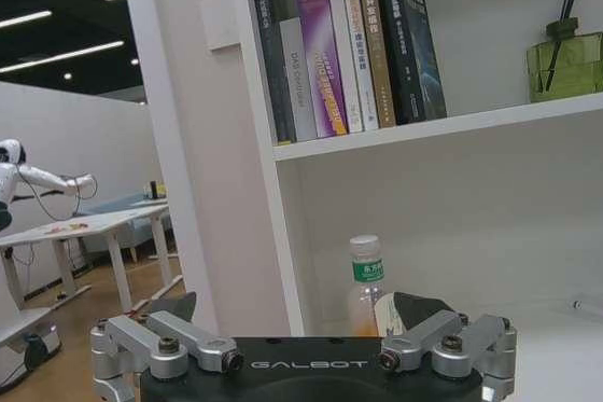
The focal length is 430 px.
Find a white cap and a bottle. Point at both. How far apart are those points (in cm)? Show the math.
White cap: pixel (364, 245), depth ≈ 56.7 cm
Bottle: pixel (366, 289), depth ≈ 57.2 cm
Gap in the image plane ≈ 6.0 cm
Depth gap = 57.2 - 56.7 = 0.5 cm
Distance = √(gap in the image plane² + depth gap²) = √(6.0² + 0.5²) = 6.0 cm
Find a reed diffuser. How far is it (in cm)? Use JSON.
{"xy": [568, 63], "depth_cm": 65.1}
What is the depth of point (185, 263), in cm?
84.4
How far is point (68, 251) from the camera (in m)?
4.886
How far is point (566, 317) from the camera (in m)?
0.675
